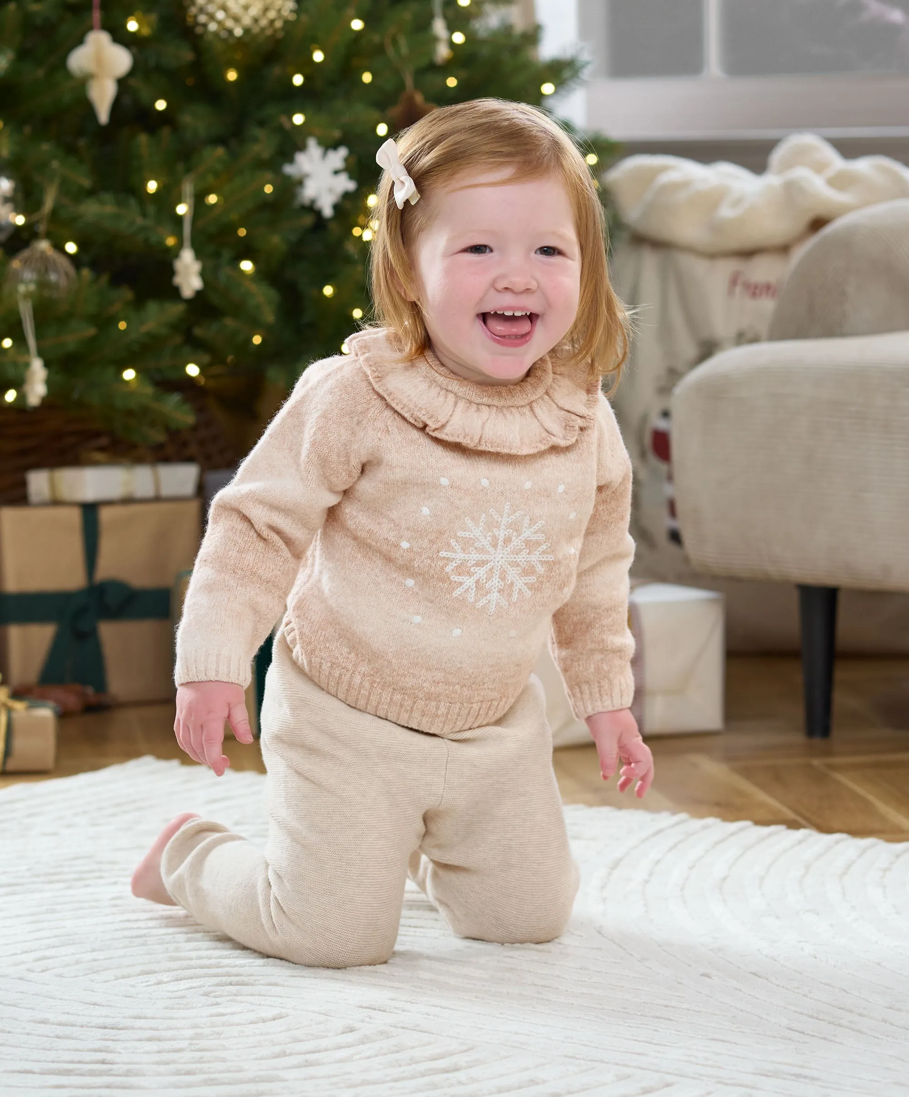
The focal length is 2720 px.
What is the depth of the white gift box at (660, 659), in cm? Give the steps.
Opposite edges: (535, 667), (724, 667)
Physical span ≈ 18.0 cm
Span in the image = 724 − 535 = 189 px
Depth = focal length × physical span ÷ span in the image = 2720 × 18.0 ÷ 189 = 259.0 cm
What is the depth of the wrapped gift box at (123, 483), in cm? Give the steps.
Opposite edges: (26, 487), (199, 479)
Physical span ≈ 17.8 cm
Span in the image = √((199 − 26)² + (487 − 479)²) = 173 px
Depth = focal length × physical span ÷ span in the image = 2720 × 17.8 ÷ 173 = 279.9 cm
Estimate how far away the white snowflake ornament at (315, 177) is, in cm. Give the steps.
Opposite edges: (346, 146), (298, 203)
Physical span ≈ 7.5 cm
Span in the image = √((346 − 298)² + (203 − 146)²) = 75 px
Depth = focal length × physical span ÷ span in the image = 2720 × 7.5 ÷ 75 = 272.0 cm
